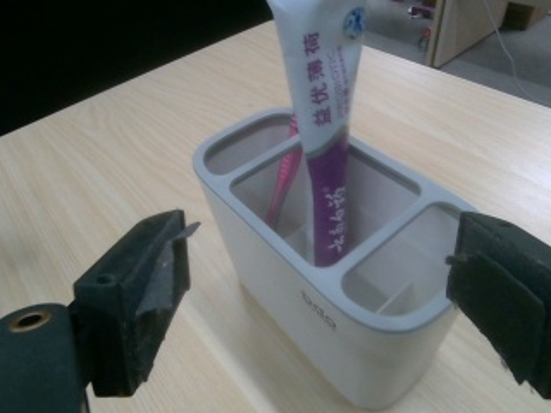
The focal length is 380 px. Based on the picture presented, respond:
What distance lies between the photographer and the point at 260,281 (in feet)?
0.710

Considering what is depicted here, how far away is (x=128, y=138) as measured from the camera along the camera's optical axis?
1.403 ft

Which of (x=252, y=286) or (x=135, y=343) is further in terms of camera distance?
(x=252, y=286)

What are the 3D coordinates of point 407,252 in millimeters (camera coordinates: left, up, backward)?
(-73, -25, -205)

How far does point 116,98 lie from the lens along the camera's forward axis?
1.621 ft

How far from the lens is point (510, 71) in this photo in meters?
1.499

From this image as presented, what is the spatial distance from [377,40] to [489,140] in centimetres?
165.4

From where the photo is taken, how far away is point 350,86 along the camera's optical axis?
163mm

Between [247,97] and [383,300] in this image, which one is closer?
[383,300]

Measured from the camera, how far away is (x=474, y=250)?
88 mm

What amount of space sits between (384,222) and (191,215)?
185 mm

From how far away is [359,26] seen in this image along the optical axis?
6.04 inches

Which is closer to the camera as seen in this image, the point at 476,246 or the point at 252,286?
the point at 476,246

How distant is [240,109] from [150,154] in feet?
0.383

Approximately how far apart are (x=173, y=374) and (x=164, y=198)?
0.541ft

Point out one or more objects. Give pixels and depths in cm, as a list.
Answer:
- holder (334, 317): 14.4 cm
- tube (321, 104): 15.7 cm

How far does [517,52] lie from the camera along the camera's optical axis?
1.595 metres

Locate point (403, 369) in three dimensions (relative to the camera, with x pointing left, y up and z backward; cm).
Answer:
(-5.7, -7.3, -16.5)
